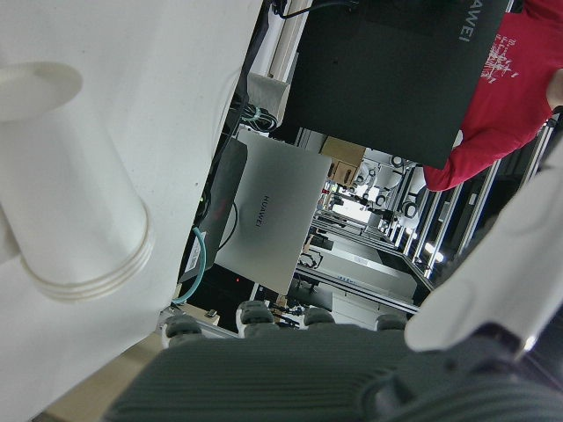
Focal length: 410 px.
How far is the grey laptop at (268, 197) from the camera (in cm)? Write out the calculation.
Physical size ~ 29.8 cm
Opposite edges: (243, 275), (286, 144)
Apparent size = sqrt((286 - 243)**2 + (275 - 144)**2) = 138 px
Distance = focal length * physical size / apparent size = 410 * 29.8 / 138 = 88.5 cm
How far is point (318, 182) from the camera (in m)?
0.810
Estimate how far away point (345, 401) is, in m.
0.080
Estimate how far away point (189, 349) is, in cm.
9.3
